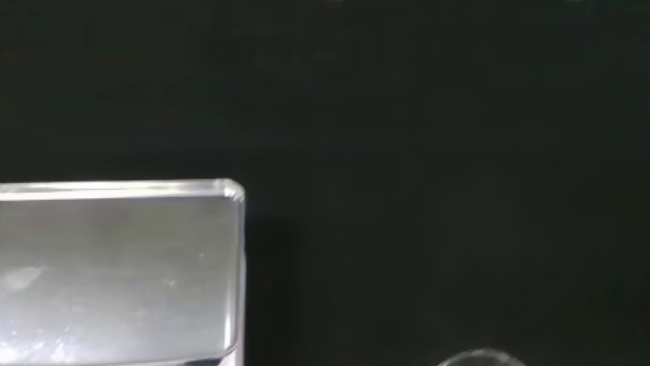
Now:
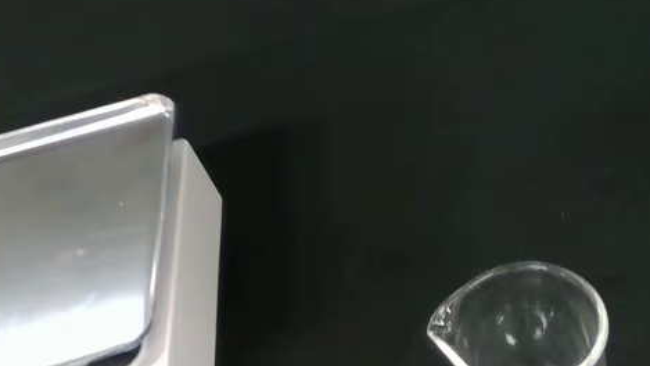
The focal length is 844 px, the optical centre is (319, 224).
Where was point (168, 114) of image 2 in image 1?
[239, 197]
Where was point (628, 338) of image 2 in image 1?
out of view
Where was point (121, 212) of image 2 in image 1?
[202, 260]
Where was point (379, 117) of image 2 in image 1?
[362, 227]
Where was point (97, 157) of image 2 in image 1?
[179, 215]
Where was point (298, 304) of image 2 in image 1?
[300, 351]
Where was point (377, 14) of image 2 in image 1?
[363, 150]
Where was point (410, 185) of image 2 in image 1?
[385, 282]
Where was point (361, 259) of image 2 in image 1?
[347, 328]
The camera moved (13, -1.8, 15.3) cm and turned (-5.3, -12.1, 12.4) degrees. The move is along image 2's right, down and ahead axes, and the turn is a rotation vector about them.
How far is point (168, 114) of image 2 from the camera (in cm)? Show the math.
In image 1: (239, 197)
Lens distortion: small
Corrected for the turn = (239, 197) rotated by (5.3, 12.1, -12.4) degrees = (404, 117)
Parallax in x = 404 - 168 = 236 px
Pixels from centre = 404 - 319 = 85 px
Depth = (focal length × move right - pixels from centre × move ahead) / parallax = (844 × 13 - 85 × 15.3) / 236 = (10972 - 1300.5) / 236 = 9671.5 / 236 = 41.0 cm
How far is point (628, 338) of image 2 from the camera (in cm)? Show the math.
In image 1: out of view, so can't triangulate
Estimated depth ≈ 34.8 cm
